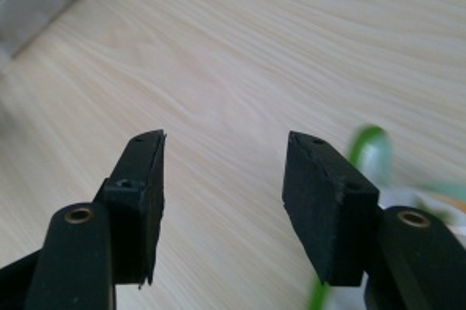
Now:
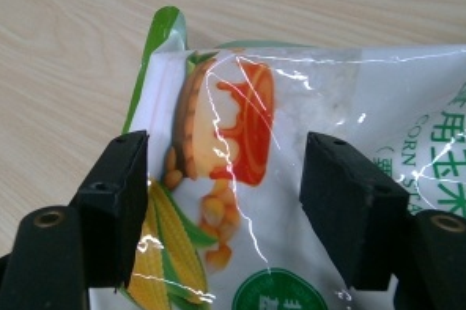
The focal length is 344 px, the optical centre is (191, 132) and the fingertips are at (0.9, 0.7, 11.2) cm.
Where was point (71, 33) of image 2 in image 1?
[237, 116]
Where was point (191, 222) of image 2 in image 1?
out of view
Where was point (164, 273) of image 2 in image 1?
out of view
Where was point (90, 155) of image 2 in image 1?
[259, 245]
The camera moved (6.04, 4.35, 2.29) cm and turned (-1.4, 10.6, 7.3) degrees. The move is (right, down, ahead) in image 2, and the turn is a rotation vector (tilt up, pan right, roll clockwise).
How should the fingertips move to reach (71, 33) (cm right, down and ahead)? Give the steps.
Match in image 1: (237, 116)
Lens distortion: small
Without the rotation = (237, 116) rotated by (1.4, -10.6, -7.3) degrees = (170, 106)
Shift in x = 170 - 71 = 99 px
Pixels from centre = 170 - 191 = -21 px
Depth = (focal length * move right - pixels from centre * move ahead) / shift = (344 * 6.04 - (-21) * 2.29) / 99 = (2077.76 - (-48.09)) / 99 = 2125.85 / 99 = 21.5 cm
Right of the camera = (x - centre x) * depth / focal length = (71 - 191) * 21.5 / 344 = -7.5 cm
Down from the camera = (y - centre y) * depth / focal length = (33 - 132) * 21.5 / 344 = -6.2 cm
Offset = (right, down, depth) - fingertips = (-7.5, -6.2, 21.5) - (0.9, 0.7, 11.2) = (-8.4, -6.9, 10.3) cm
If I closed now, would that point be between the fingertips? no
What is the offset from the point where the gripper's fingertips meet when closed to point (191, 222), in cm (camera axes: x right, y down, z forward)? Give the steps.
Match in image 1: out of view, so can't triangulate
Depth by eye ~ 12.4 cm
Right of the camera = (x - centre x) * depth / focal length = (191 - 191) * 12.4 / 344 = 0.0 cm
Down from the camera = (y - centre y) * depth / focal length = (222 - 132) * 12.4 / 344 = 3.2 cm
Offset = (right, down, depth) - fingertips = (0.0, 3.2, 12.4) - (0.9, 0.7, 11.2) = (-0.9, 2.5, 1.2) cm
If I closed now, would that point be between the fingertips? no
